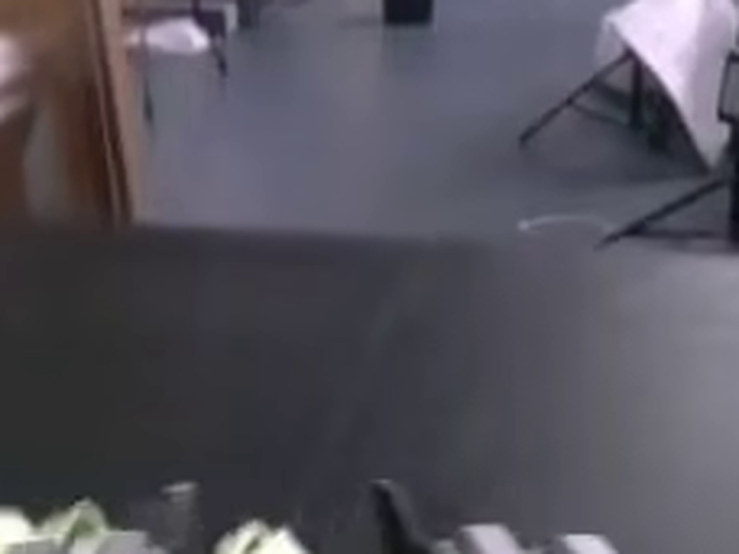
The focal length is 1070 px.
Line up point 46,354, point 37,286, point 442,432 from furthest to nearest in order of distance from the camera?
point 37,286
point 46,354
point 442,432

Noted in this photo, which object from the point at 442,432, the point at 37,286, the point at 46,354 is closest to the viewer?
the point at 442,432

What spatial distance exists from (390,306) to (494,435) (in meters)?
0.112

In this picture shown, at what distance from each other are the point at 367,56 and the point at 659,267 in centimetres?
410.9

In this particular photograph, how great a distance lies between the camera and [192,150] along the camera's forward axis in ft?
11.216

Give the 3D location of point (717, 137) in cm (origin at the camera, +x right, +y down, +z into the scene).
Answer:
(95.8, -39.0, 310.9)

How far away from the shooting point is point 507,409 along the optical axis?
0.412 m

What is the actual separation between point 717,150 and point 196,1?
3.108m

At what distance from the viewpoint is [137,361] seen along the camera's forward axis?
0.451 metres

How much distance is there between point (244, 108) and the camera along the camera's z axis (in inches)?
153.67

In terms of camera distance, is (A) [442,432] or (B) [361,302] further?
(B) [361,302]

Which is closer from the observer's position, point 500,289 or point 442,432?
point 442,432

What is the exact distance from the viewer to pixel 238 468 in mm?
380

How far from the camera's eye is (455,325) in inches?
18.75

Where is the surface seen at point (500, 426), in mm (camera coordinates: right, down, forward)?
(47, 55, 403)

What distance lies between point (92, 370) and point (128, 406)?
1.47 inches

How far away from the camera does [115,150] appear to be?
3.629ft

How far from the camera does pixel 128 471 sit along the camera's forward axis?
378 mm

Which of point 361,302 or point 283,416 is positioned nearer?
point 283,416

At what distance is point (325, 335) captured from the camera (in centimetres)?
47.0

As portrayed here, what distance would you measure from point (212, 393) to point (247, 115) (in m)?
3.460

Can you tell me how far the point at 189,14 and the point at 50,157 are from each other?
13.578 ft

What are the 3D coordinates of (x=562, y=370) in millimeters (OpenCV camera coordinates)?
(75, 37, 439)
